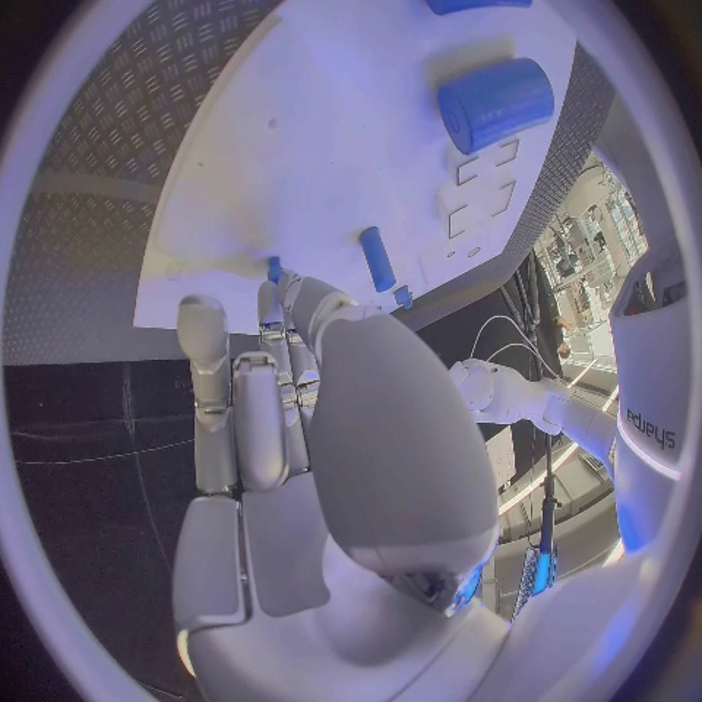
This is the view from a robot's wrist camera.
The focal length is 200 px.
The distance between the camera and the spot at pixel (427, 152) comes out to 4in.
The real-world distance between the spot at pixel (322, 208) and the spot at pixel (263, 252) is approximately 2in.
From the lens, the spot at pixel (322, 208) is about 5in away.
